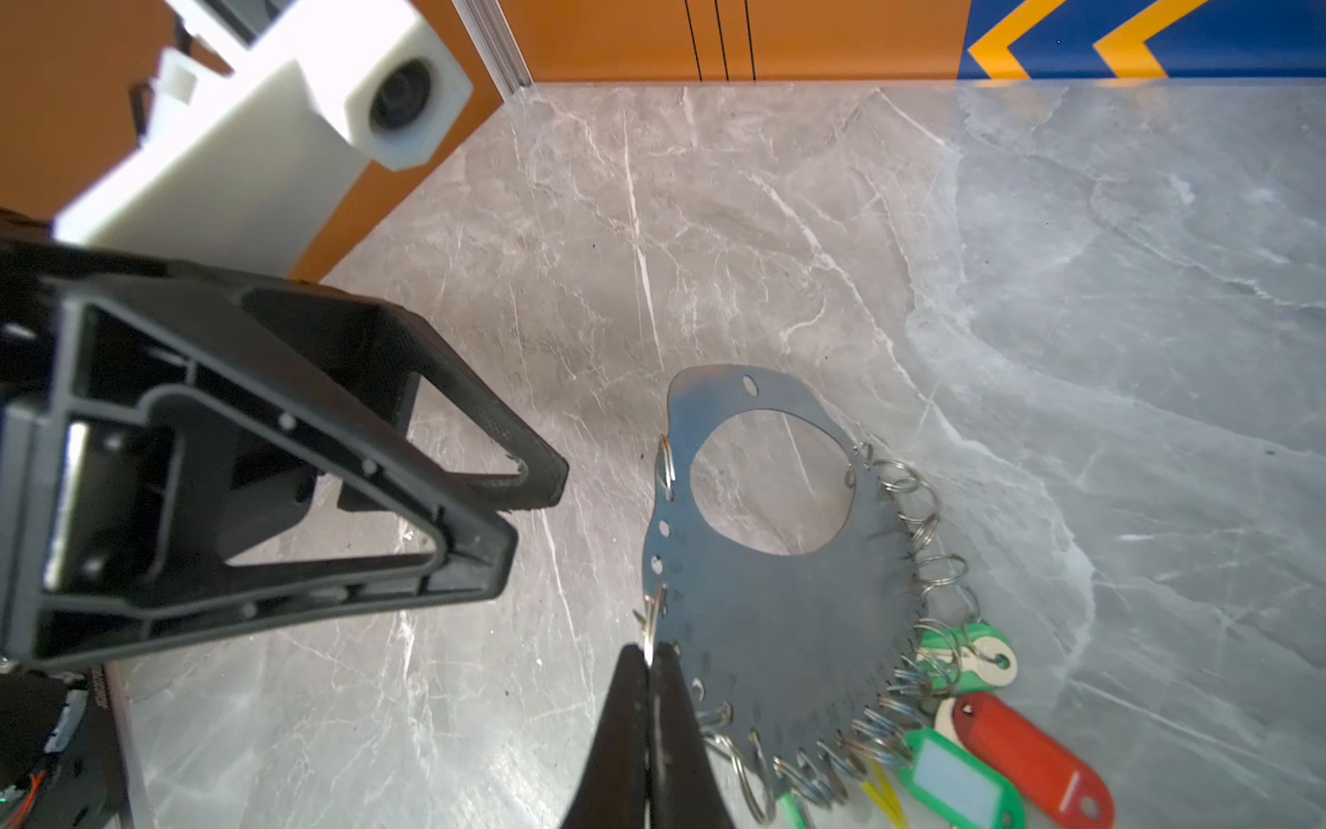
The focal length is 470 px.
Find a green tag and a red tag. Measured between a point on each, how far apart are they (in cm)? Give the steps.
Green tag: pixel (946, 778), depth ~ 16.5 cm
Red tag: pixel (1057, 781), depth ~ 16.0 cm
Offset in the image plane ~ 3.5 cm
Depth offset = 16.5 - 16.0 = 0.5 cm
Total distance = sqrt(offset in the image plane**2 + depth offset**2) = sqrt(3.5**2 + 0.5**2) = 3.5 cm
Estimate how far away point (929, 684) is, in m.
0.184
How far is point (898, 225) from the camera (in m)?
0.323
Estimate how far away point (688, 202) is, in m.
0.414
